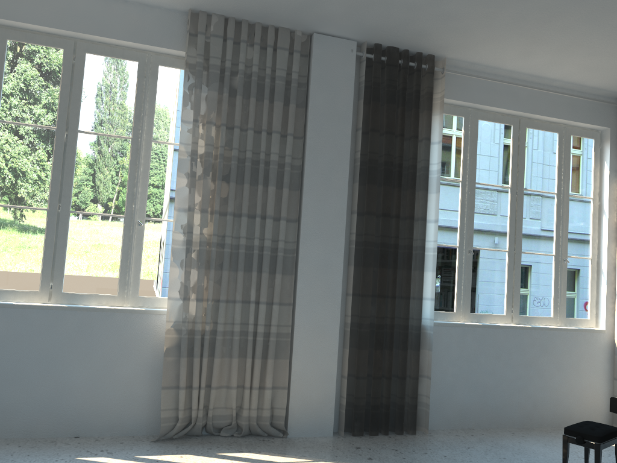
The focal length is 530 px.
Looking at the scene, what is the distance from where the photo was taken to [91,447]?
3.61m

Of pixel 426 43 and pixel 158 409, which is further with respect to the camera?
pixel 426 43

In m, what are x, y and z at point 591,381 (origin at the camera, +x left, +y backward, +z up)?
(-2.71, -5.11, -1.37)

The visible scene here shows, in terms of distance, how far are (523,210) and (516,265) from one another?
539 mm

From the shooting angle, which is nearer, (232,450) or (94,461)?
(94,461)

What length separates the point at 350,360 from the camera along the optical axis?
4394 millimetres

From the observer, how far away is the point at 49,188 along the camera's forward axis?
3916 millimetres

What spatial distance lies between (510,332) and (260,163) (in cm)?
273

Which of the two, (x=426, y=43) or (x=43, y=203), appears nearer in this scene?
(x=43, y=203)

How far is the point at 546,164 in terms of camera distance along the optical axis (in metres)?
5.22

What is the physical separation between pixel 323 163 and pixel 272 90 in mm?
719

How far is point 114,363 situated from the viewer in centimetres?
389

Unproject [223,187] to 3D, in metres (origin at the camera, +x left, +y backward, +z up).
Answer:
(0.66, -4.16, 0.40)

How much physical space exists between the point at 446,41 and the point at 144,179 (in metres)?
2.67

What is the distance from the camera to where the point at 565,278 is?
5.20m

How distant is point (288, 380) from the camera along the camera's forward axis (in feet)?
13.8

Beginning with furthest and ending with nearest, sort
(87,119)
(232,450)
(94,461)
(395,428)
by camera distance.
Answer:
(395,428) → (87,119) → (232,450) → (94,461)

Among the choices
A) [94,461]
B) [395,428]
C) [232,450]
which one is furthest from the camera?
[395,428]

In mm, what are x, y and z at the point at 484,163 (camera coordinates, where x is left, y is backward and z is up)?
(-1653, -5012, 699)

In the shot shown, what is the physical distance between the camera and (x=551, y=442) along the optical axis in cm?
444

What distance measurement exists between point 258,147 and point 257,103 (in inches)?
13.9

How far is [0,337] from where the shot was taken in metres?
3.69

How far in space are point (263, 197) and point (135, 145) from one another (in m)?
1.06
